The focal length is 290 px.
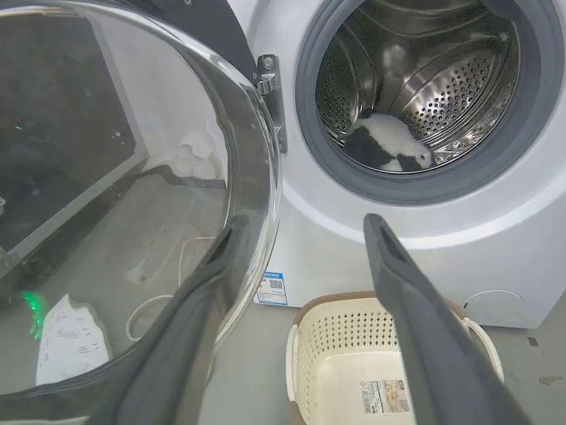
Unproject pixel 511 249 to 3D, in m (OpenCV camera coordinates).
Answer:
(0.373, 0.062, 0.438)

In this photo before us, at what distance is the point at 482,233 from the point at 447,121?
1.087ft

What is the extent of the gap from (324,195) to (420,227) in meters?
0.171

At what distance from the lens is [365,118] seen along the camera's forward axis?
61.6 centimetres

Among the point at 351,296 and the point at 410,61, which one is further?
the point at 410,61

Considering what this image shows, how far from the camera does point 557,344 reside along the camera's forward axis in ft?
1.732

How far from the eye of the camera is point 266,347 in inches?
24.68

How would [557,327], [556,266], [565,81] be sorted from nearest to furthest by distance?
[565,81] < [556,266] < [557,327]

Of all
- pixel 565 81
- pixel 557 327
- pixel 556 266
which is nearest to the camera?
pixel 565 81

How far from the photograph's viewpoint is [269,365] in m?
0.595

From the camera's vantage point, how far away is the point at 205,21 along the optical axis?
26.6 centimetres

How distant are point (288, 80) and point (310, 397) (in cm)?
52.9

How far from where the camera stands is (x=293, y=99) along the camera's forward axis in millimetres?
408

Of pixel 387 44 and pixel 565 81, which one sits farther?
pixel 387 44

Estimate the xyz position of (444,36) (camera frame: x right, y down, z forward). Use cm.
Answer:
(34.8, -38.3, 58.0)

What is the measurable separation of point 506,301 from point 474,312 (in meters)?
0.062

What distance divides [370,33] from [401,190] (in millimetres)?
415

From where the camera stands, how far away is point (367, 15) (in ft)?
1.963

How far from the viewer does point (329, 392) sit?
0.530m

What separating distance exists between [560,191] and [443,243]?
17.9cm

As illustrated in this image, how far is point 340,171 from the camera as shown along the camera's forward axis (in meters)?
0.456

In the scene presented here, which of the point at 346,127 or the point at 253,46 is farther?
the point at 346,127

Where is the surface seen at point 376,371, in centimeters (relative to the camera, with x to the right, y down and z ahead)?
(17.8, 30.6, 54.5)
